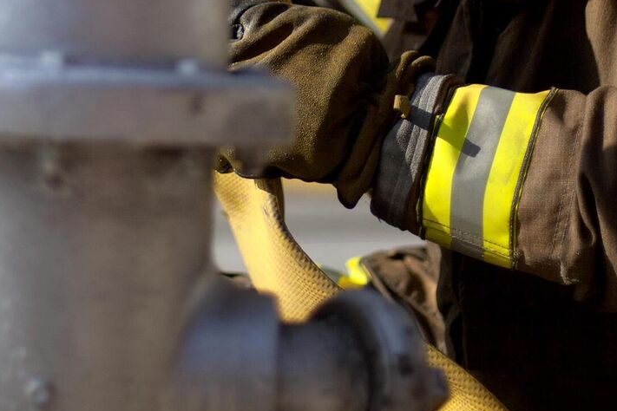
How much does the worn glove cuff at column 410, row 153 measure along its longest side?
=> 0.12m.
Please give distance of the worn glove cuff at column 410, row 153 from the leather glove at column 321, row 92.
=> 0.08m.
